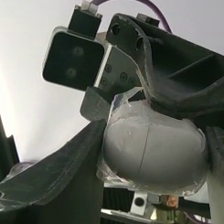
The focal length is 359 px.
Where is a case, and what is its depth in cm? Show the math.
Pixel: (153, 145)
Edges: (104, 130), (207, 155)
Span in the image = sqrt((207 - 104)**2 + (155 - 130)**2) = 106 px
Actual span ~ 3.8 cm
Distance from the camera = focal length * actual span / span in the image = 359 * 3.8 / 106 = 12.9 cm
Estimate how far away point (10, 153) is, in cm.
244.9
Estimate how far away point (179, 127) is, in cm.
12.9
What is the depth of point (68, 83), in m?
0.28
